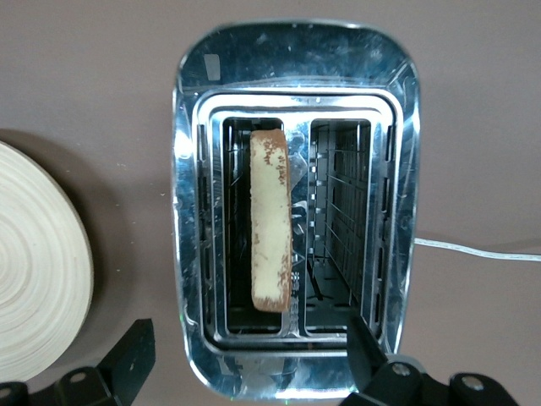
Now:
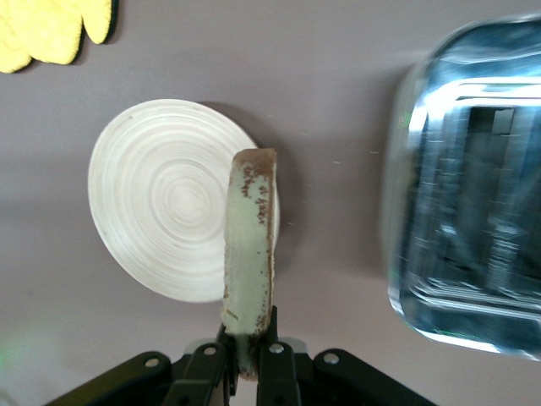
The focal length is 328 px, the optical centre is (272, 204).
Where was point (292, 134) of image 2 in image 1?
[107, 166]
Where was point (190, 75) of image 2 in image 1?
out of view
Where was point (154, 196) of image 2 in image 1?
out of view
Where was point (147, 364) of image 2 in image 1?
on the gripper
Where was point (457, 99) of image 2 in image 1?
[211, 114]
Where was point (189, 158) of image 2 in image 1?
out of view
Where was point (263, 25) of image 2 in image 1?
[56, 40]
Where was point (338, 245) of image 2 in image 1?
[176, 289]
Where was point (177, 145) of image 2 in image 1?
out of view
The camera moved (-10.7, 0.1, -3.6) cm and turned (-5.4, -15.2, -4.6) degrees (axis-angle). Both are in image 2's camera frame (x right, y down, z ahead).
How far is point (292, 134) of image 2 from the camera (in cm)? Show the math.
Match in image 1: (107, 166)
Lens distortion: small
Without the rotation = (107, 166) rotated by (5.4, 15.2, 4.6) degrees = (208, 130)
Disparity in x = 208 - 292 = -84 px
Pixels from centre = 208 - 272 = -64 px
Depth = (focal length * move right - pixels from centre * move ahead) / disparity = (328 * (-10.7) - (-64) * (-3.6)) / (-84) = (-3509.6 - 230.4) / (-84) = -3740 / (-84) = 44.5 cm
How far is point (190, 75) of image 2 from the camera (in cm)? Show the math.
Match in image 1: out of view, so can't triangulate
Depth: about 45.3 cm
